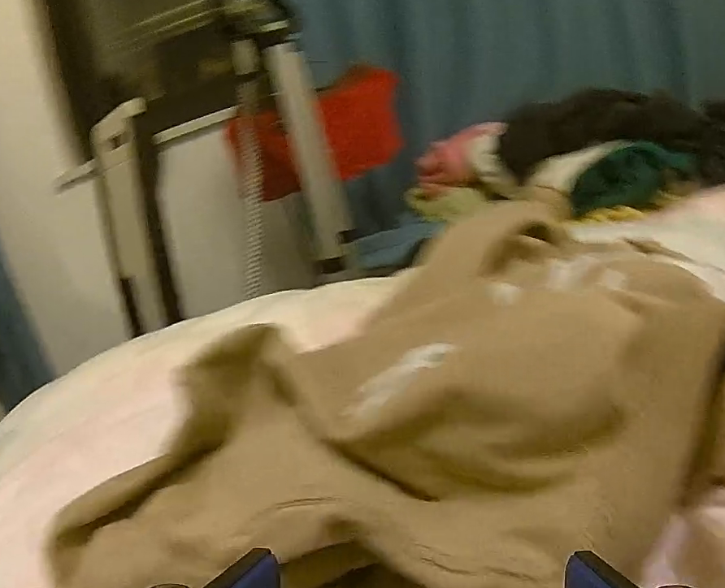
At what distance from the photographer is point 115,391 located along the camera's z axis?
1.345ft

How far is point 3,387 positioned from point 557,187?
61.11 inches

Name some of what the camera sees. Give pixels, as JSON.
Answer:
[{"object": "tan sweatshirt", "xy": [418, 417]}]

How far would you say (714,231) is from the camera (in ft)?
1.50

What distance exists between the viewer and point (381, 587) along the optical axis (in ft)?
0.60

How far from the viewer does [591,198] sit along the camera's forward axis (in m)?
1.08

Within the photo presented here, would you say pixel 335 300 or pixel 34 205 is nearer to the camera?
pixel 335 300

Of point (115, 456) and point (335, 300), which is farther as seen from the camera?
point (335, 300)

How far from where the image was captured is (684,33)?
1.40 m

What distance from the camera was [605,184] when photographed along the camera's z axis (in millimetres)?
1076

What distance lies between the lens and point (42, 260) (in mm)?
1563

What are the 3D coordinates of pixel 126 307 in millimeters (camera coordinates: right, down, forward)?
(-523, 13, 1266)

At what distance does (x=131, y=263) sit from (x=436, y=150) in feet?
2.24

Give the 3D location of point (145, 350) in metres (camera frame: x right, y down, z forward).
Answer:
(-0.177, 0.040, 0.465)

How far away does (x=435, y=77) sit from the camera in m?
1.44

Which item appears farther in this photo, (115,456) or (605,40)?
(605,40)

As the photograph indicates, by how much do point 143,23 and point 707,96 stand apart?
5.214 feet

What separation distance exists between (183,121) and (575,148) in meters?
0.99
